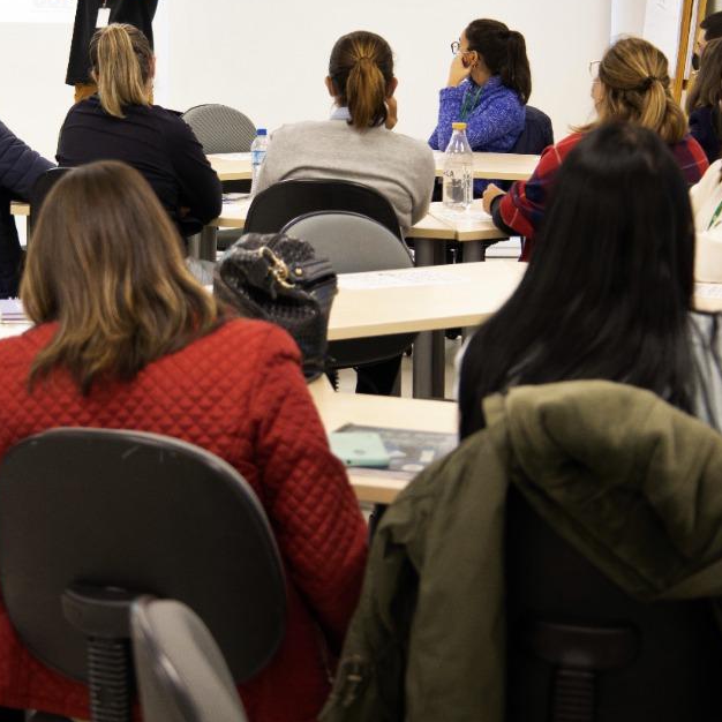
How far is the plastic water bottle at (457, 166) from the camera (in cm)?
521.1
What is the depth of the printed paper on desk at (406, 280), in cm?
380.9
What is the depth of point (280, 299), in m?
2.78
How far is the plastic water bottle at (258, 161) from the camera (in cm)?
573.8
